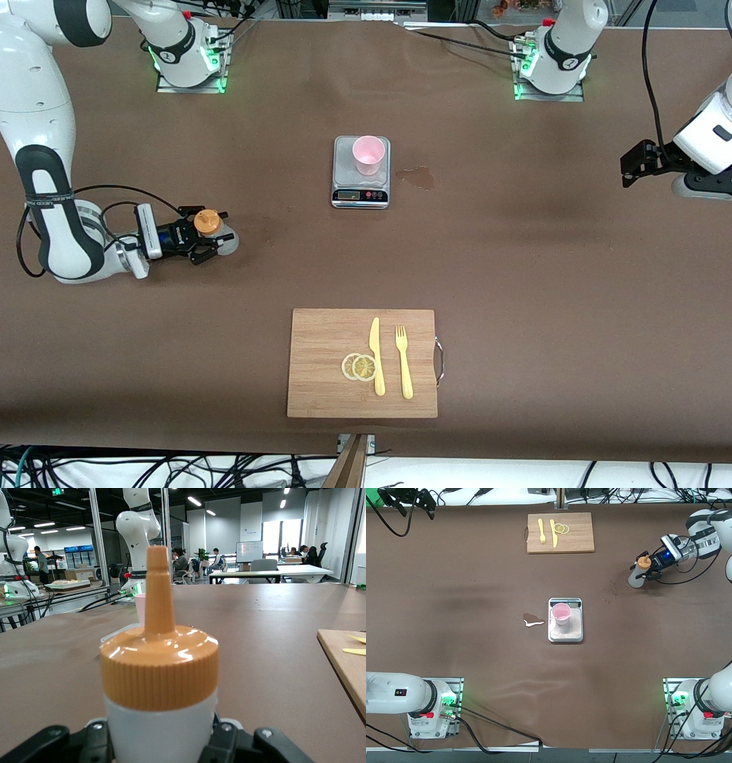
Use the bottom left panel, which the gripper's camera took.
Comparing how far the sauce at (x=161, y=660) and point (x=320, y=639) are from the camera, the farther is point (x=320, y=639).
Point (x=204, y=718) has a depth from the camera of 4in.
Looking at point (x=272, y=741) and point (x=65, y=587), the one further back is point (x=65, y=587).
